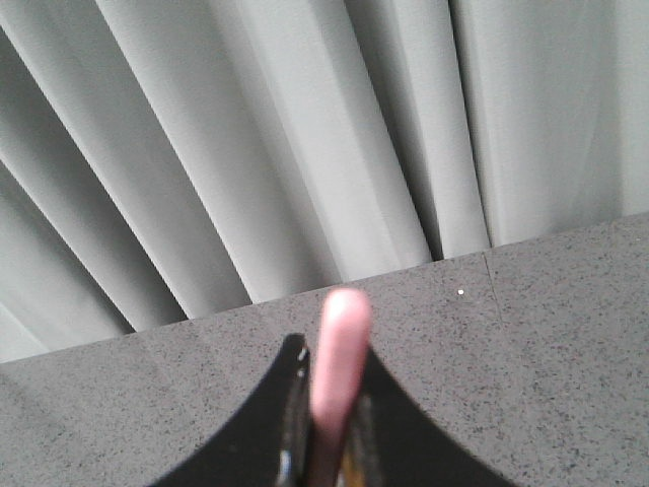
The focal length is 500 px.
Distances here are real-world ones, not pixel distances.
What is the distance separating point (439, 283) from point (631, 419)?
180 millimetres

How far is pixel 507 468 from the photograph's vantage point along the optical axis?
0.893ft

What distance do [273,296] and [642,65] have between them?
0.377m

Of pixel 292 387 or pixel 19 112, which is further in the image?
pixel 19 112

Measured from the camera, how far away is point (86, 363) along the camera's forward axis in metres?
0.534

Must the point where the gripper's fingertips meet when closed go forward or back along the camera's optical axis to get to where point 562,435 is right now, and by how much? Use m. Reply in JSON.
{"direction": "forward", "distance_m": 0.160}

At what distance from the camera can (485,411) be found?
0.307 m

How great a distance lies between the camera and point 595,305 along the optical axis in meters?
0.346

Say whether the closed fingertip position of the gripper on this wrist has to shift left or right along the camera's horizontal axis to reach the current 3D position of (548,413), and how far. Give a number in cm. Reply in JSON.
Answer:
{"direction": "right", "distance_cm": 12.8}

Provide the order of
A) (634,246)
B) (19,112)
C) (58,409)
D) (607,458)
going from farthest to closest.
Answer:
(58,409)
(19,112)
(634,246)
(607,458)

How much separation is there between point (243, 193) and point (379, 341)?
0.598 feet

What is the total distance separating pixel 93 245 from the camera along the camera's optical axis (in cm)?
50.9

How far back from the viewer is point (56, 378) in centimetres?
53.0

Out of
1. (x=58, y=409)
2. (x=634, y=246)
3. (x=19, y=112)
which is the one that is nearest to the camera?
(x=634, y=246)

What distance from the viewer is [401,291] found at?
44.0 centimetres

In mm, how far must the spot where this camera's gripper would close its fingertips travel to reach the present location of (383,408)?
38

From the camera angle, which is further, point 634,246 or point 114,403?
point 114,403

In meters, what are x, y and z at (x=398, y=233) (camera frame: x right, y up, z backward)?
(0.069, -0.002, -0.449)

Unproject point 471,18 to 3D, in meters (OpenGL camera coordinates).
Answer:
(0.106, 0.151, -0.357)

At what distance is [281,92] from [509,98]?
0.179 metres

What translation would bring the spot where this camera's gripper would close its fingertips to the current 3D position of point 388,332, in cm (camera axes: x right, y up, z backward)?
(5.1, -4.9, -28.4)

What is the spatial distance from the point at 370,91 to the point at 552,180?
0.170m

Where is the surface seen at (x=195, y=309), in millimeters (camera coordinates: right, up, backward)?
(-137, -85, -544)

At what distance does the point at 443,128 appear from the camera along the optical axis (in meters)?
0.396

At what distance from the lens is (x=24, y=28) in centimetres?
39.7

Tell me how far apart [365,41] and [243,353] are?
0.940ft

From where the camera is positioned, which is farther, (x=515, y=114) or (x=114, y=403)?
(x=114, y=403)
